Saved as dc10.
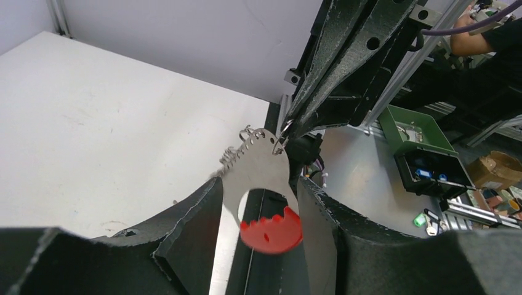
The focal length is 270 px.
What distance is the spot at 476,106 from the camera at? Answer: 1561 mm
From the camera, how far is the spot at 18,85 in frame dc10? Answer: 627 mm
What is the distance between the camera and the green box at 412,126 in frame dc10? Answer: 957 mm
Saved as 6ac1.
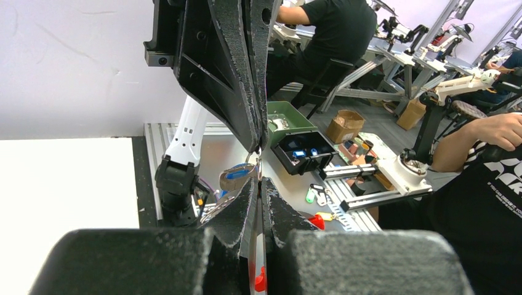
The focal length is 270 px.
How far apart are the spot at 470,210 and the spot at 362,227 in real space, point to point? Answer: 348 mm
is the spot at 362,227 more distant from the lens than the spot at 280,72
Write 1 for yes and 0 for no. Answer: 0
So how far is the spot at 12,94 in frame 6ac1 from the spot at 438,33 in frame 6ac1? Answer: 3774 mm
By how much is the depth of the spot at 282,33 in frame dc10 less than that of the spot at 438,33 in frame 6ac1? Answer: 2319 mm
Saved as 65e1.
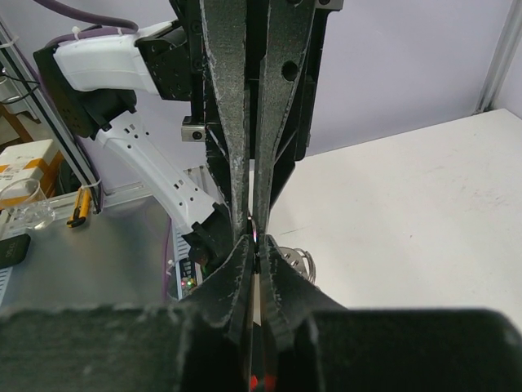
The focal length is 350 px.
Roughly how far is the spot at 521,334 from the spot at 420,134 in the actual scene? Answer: 494 mm
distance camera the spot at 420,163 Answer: 779 mm
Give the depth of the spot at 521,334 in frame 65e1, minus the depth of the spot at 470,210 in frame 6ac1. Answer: -287 mm
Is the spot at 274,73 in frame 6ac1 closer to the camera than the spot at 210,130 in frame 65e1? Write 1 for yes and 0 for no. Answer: 0
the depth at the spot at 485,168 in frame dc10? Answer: 2049 mm
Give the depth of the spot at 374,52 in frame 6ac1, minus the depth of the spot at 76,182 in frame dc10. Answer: 2377 mm
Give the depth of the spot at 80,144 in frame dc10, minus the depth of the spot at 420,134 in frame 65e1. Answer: -281 mm
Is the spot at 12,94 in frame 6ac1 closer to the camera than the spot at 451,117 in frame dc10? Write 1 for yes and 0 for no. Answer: 1
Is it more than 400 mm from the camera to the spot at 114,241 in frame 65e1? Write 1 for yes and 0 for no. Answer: 1
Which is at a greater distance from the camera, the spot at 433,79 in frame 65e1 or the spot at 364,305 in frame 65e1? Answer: The spot at 433,79 in frame 65e1
